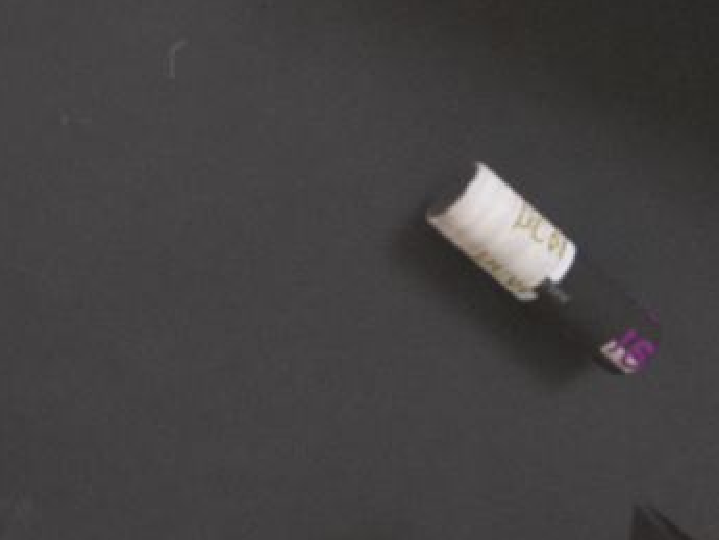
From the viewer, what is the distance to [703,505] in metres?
0.179

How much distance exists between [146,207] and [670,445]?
125mm

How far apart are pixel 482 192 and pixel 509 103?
0.022m

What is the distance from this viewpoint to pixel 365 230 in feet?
0.503

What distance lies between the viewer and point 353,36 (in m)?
0.143

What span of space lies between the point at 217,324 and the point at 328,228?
30 mm

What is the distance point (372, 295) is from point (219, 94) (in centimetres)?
5.0

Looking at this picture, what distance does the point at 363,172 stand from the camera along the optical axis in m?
0.150

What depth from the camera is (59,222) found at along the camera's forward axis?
0.477 feet

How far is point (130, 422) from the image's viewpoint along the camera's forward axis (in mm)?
158

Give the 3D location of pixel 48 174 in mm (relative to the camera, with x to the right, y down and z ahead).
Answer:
(-60, -19, 143)

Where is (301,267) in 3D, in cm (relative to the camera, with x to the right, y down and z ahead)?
(-1.2, 0.0, 15.4)

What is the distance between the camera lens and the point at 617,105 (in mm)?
152

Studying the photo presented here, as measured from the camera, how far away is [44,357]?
152 millimetres

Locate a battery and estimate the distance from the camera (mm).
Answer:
[544, 270], 144 mm
